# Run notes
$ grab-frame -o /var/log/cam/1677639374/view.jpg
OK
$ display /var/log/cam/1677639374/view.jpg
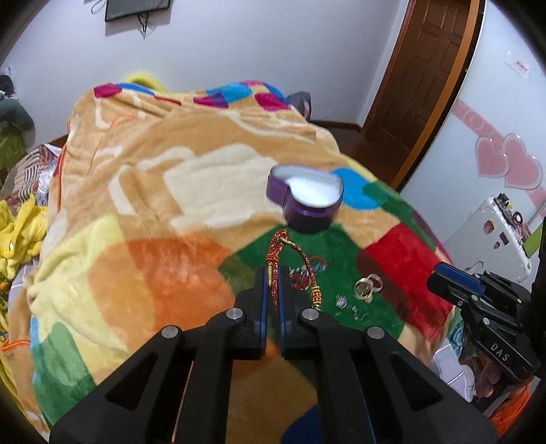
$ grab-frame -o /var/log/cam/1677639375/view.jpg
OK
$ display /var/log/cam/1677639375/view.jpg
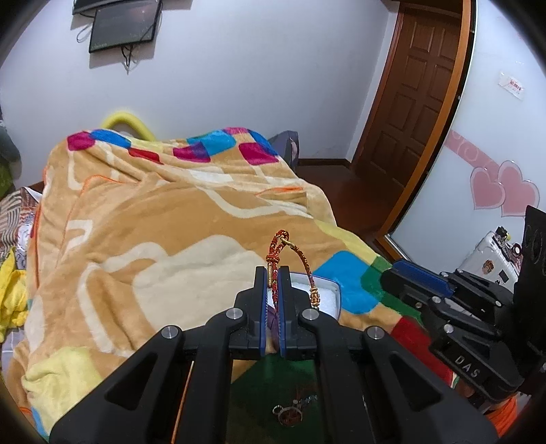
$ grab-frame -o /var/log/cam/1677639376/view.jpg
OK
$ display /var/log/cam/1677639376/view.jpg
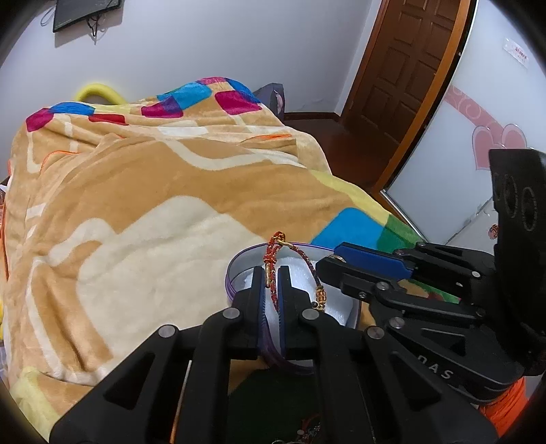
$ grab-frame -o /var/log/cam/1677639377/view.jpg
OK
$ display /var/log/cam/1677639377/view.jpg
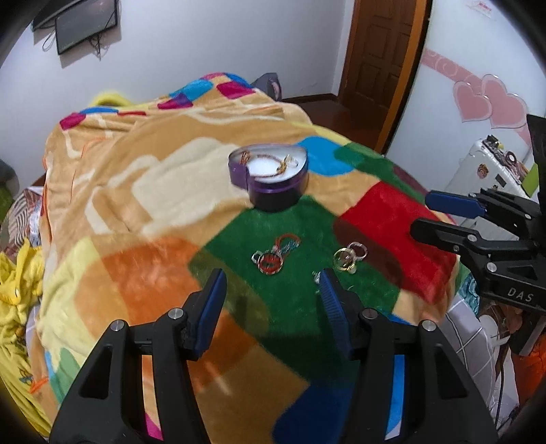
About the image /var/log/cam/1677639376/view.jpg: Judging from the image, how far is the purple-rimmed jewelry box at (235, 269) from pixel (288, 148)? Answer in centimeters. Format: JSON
{"answer_cm": 31.6}
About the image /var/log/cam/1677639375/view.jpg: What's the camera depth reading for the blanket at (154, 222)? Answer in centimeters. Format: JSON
{"answer_cm": 25.9}
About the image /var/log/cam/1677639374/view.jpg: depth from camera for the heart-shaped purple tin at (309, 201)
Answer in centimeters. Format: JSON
{"answer_cm": 21.8}
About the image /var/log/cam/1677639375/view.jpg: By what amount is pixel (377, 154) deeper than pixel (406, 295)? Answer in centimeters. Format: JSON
{"answer_cm": 163.4}
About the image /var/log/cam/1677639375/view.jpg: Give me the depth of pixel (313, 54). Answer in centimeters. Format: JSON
{"answer_cm": 116.0}
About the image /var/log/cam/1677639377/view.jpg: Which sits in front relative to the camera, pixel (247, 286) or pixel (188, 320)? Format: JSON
{"answer": "pixel (188, 320)"}
